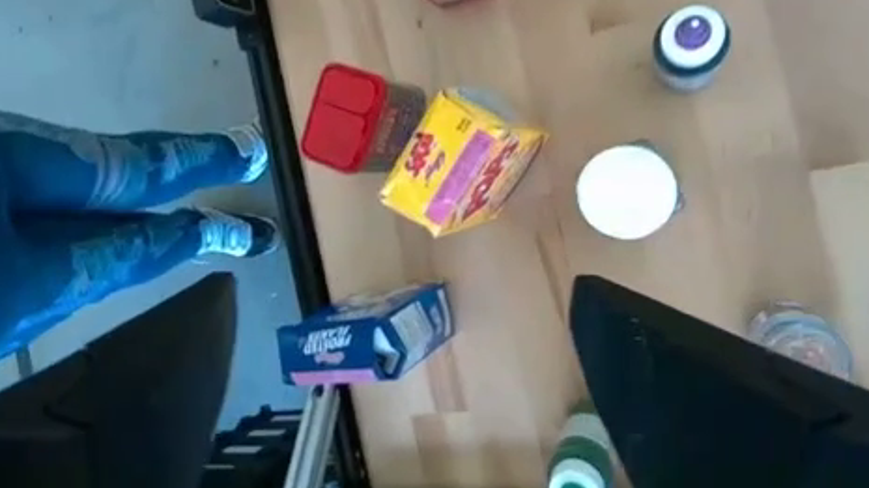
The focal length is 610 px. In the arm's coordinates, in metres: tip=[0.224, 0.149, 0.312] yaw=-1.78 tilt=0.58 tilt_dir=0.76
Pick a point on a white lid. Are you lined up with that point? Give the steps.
White lid: pixel (626, 189)
Going straight down, the gripper lands at: (584, 217)
Error right in the picture ≈ 0.019 m
Error up in the picture ≈ 0.014 m
Picture right, in the arm's axes = (cos(yaw), sin(yaw)) = (cos(-1.78), sin(-1.78)) = (-0.208, -0.978)
Picture up, in the arm's axes = (-sin(yaw), cos(yaw)) = (0.978, -0.208)
Move = error right × picture right + error up × picture up = 0.019 × (-0.208, -0.978) + 0.014 × (0.978, -0.208) = (0.010, -0.021) m
New position = tip + move = (0.224, 0.149) + (0.010, -0.021) = (0.234, 0.128) m
Length of the move = √(0.010² + (-0.021)²) = 0.023 m
Lined up (within 0.02 m)? 0.023 ≥ 0.02, so no
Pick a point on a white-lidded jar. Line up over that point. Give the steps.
White-lidded jar: pixel (694, 36)
Going straight down, the gripper lands at: (584, 217)
Error right in the picture ≈ 0.047 m
Error up in the picture ≈ 0.087 m
Picture right, in the arm's axes = (cos(yaw), sin(yaw)) = (cos(-1.78), sin(-1.78)) = (-0.208, -0.978)
Picture up, in the arm's axes = (-sin(yaw), cos(yaw)) = (0.978, -0.208)
Move = error right × picture right + error up × picture up = 0.047 × (-0.208, -0.978) + 0.087 × (0.978, -0.208) = (0.075, -0.064) m
New position = tip + move = (0.224, 0.149) + (0.075, -0.064) = (0.299, 0.085) m
Length of the move = √(0.075² + (-0.064)²) = 0.099 m
Lined up before the move (within 0.02 m)? 0.099 ≥ 0.02, so no
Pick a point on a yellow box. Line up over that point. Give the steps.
Yellow box: pixel (460, 165)
Going straight down, the gripper lands at: (584, 217)
Error right in the picture ≈ -0.058 m
Error up in the picture ≈ 0.027 m
Picture right, in the arm's axes = (cos(yaw), sin(yaw)) = (cos(-1.78), sin(-1.78)) = (-0.208, -0.978)
Picture up, in the arm's axes = (-sin(yaw), cos(yaw)) = (0.978, -0.208)
Move = error right × picture right + error up × picture up = -0.058 × (-0.208, -0.978) + 0.027 × (0.978, -0.208) = (0.038, 0.051) m
New position = tip + move = (0.224, 0.149) + (0.038, 0.051) = (0.262, 0.200) m
Length of the move = √(0.038² + 0.051²) = 0.064 m
Lined up before the move (within 0.02 m)? 0.064 ≥ 0.02, so no
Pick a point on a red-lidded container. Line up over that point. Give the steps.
Red-lidded container: pixel (369, 109)
Going straight down, the gripper lands at: (584, 217)
Error right in the picture ≈ -0.132 m
Error up in the picture ≈ 0.062 m
Picture right, in the arm's axes = (cos(yaw), sin(yaw)) = (cos(-1.78), sin(-1.78)) = (-0.208, -0.978)
Picture up, in the arm's axes = (-sin(yaw), cos(yaw)) = (0.978, -0.208)
Move = error right × picture right + error up × picture up = -0.132 × (-0.208, -0.978) + 0.062 × (0.978, -0.208) = (0.088, 0.116) m
New position = tip + move = (0.224, 0.149) + (0.088, 0.116) = (0.312, 0.265) m
Length of the move = √(0.088² + 0.116²) = 0.146 m
Lined up before the move (within 0.02 m)? 0.146 ≥ 0.02, so no
